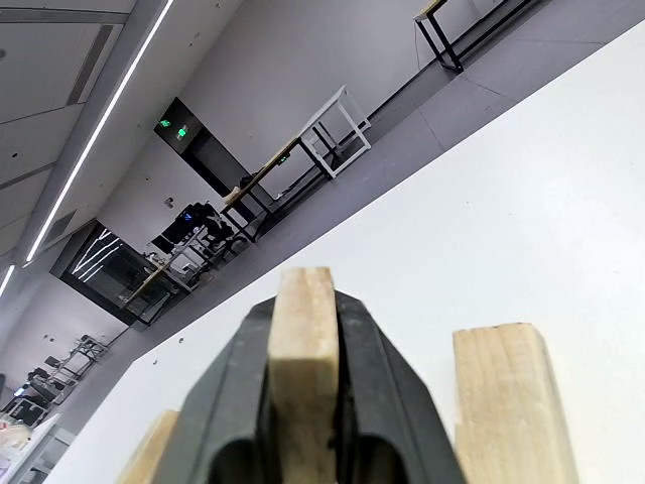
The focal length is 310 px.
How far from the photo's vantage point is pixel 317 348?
0.199 ft

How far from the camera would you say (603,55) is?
0.849 feet

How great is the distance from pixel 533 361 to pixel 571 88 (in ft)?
0.882

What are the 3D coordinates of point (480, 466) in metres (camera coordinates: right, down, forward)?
(0.059, 0.074, 0.112)

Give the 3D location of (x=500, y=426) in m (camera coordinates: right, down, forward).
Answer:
(0.069, 0.062, 0.118)

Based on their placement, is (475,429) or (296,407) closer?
(296,407)

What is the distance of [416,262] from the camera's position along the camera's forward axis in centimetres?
25.3

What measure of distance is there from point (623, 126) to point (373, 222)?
217 mm

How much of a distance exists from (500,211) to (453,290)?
7.4 cm

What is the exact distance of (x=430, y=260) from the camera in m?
0.243

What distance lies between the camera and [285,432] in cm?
6.3

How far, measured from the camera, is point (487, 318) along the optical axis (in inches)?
6.89

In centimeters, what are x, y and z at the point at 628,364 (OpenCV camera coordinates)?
(11.9, 3.9, 11.6)

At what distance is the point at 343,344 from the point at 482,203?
22.7 cm

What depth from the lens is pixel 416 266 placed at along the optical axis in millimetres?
250

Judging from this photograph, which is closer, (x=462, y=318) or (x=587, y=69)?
(x=462, y=318)

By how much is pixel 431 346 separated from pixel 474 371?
1.99 inches

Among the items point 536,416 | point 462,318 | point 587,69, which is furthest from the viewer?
point 587,69

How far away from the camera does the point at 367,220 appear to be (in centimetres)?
37.4

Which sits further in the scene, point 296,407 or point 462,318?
point 462,318

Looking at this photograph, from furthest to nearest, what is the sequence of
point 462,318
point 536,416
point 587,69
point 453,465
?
point 587,69 → point 462,318 → point 536,416 → point 453,465

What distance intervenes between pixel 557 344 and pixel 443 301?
73 mm

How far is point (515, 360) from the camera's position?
13.1 centimetres
